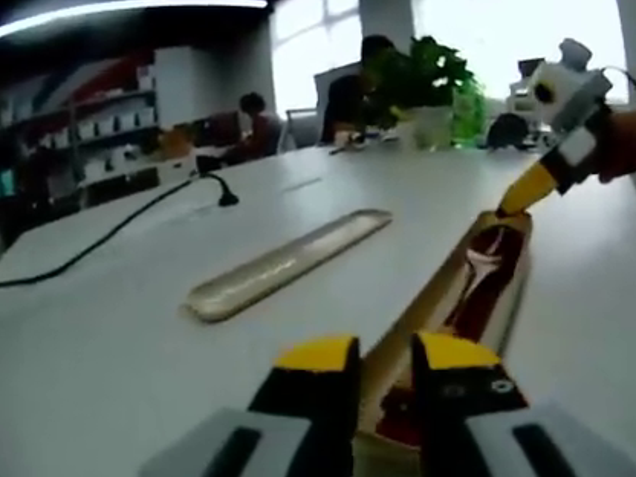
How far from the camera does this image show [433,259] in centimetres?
25.4

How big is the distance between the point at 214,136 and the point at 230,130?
0.205m

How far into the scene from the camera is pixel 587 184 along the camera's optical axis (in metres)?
0.345

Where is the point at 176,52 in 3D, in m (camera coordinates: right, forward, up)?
(-2.510, 4.256, 2.852)

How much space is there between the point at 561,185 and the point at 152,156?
336.0cm

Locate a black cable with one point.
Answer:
(104, 242)

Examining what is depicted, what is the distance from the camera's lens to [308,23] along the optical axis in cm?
329.1

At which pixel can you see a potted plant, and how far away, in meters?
(418, 84), 0.869 meters

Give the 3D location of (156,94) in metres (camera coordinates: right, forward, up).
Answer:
(-2.643, 4.178, 2.072)

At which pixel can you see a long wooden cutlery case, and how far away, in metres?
(502, 309), 0.163 metres

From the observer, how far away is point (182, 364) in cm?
17.8

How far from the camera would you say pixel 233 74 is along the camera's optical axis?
473.1cm

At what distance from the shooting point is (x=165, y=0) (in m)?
2.565

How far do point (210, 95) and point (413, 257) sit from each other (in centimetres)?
545.5

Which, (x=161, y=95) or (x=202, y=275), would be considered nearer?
(x=202, y=275)

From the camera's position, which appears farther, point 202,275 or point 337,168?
point 337,168

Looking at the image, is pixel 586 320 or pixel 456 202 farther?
pixel 456 202

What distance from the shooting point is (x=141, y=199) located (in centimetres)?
80.0

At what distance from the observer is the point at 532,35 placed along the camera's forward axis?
160.1 cm

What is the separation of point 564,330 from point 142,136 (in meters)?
5.210

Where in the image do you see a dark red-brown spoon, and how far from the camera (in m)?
(479, 275), 0.187 m
